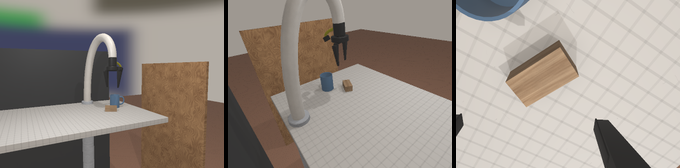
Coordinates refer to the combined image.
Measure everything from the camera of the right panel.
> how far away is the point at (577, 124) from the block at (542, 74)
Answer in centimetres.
approx. 11.1 centimetres
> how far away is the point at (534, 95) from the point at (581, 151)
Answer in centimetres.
approx. 14.2 centimetres
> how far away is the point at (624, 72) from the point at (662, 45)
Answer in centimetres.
approx. 5.5 centimetres
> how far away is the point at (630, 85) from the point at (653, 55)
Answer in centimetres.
approx. 4.8 centimetres
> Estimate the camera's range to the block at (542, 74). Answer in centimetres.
approx. 23.9 centimetres
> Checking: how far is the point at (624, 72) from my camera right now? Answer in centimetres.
approx. 28.1 centimetres
